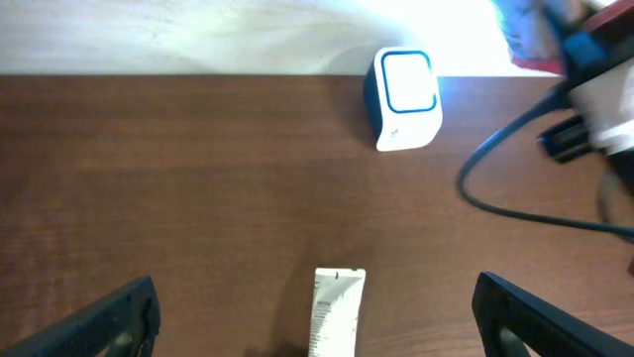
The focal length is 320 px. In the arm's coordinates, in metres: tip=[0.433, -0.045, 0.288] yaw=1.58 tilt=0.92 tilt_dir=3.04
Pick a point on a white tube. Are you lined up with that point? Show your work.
White tube: pixel (329, 331)
Going straight down, the gripper lands at: (278, 324)
Error right in the picture: about 0.051 m
Error up in the picture: about -0.007 m
Picture right, in the arm's axes = (cos(yaw), sin(yaw)) = (cos(1.58), sin(1.58)) = (-0.009, 1.000)
Picture up, in the arm's axes = (-sin(yaw), cos(yaw)) = (-1.000, -0.009)
Move = error right * picture right + error up * picture up = 0.051 * (-0.009, 1.000) + (-0.007) * (-1.000, -0.009) = (0.007, 0.051) m
Goal = tip + move = (0.433, -0.045) + (0.007, 0.051) = (0.440, 0.006) m
Distance to move = sqrt(0.007^2 + 0.051^2) = 0.051 m
Lined up (within 0.02 m)? 0.051 >= 0.02, so no
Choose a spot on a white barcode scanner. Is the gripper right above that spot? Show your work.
White barcode scanner: pixel (401, 95)
Going straight down, the gripper lands at: (278, 324)
Error right in the picture: about 0.146 m
Error up in the picture: about 0.286 m
Picture right, in the arm's axes = (cos(yaw), sin(yaw)) = (cos(1.58), sin(1.58)) = (-0.009, 1.000)
Picture up, in the arm's axes = (-sin(yaw), cos(yaw)) = (-1.000, -0.009)
Move = error right * picture right + error up * picture up = 0.146 * (-0.009, 1.000) + 0.286 * (-1.000, -0.009) = (-0.287, 0.143) m
Goal = tip + move = (0.433, -0.045) + (-0.287, 0.143) = (0.146, 0.098) m
Distance to move = sqrt((-0.287)^2 + 0.143^2) = 0.321 m
Lined up (within 0.02 m)? 0.321 >= 0.02, so no
